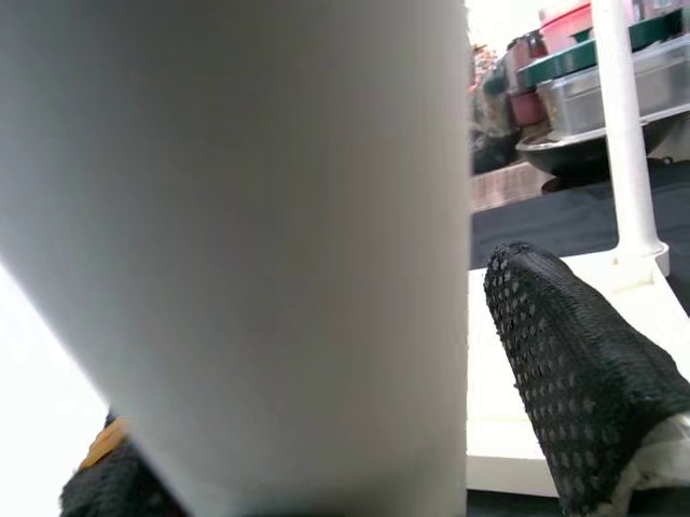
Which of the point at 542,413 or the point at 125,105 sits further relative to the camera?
the point at 542,413

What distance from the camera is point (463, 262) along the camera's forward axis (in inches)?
2.88

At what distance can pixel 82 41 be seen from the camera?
0.145 feet

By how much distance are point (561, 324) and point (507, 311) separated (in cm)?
1.9

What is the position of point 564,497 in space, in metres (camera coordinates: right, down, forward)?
(0.035, 0.039, 0.070)

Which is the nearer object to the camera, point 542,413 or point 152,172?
point 152,172

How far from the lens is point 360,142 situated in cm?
5.3

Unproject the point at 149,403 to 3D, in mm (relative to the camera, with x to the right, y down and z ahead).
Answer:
(-29, 22, 64)

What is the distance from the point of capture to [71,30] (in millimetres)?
45

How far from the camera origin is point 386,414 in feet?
0.234

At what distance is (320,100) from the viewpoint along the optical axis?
0.049 m

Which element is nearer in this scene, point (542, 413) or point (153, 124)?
point (153, 124)

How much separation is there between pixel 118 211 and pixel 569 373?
65mm

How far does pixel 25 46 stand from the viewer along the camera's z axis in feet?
0.163

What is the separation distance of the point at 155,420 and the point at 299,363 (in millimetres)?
25

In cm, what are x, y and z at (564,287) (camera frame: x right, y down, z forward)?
(3.6, 0.5, 7.1)

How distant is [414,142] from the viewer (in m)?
0.061

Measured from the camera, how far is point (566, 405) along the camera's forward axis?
64mm

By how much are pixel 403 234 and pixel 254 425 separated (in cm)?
3.6

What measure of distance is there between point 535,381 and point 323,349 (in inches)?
1.49
